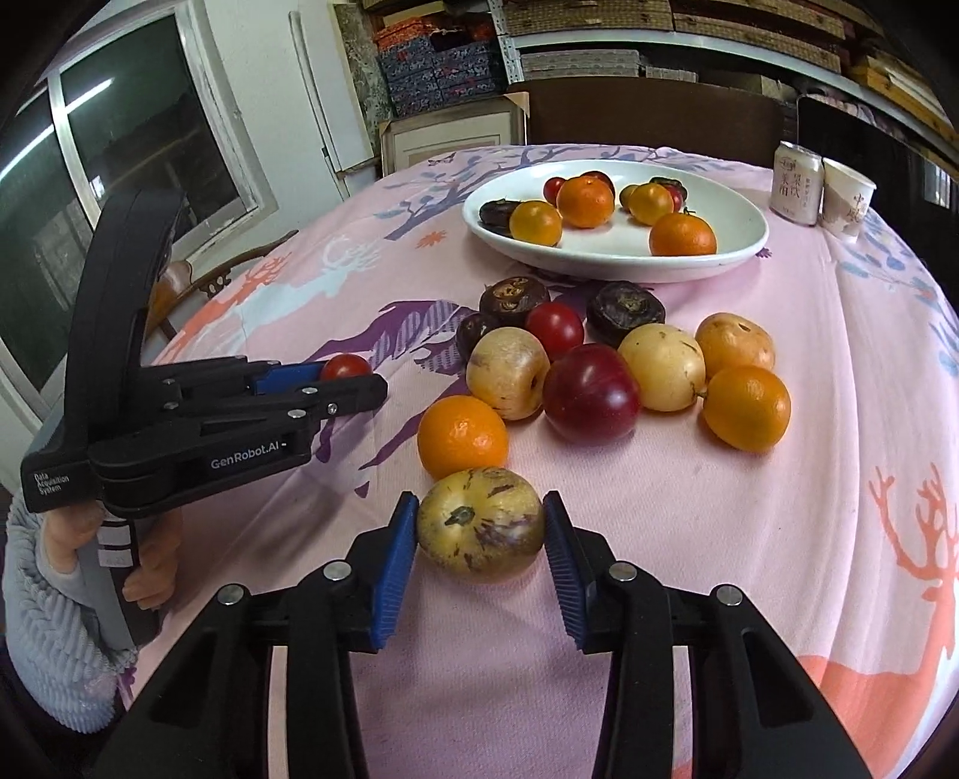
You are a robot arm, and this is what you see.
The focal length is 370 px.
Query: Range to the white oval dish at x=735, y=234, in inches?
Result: Approximately 8.6 in
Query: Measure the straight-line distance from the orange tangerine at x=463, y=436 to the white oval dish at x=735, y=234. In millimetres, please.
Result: Approximately 269 mm
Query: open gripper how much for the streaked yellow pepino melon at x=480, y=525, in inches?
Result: Approximately 1.5 in
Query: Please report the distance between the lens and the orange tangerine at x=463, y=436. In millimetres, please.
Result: Approximately 135 mm
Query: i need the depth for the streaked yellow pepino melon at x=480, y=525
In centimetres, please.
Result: Approximately 10.1 cm
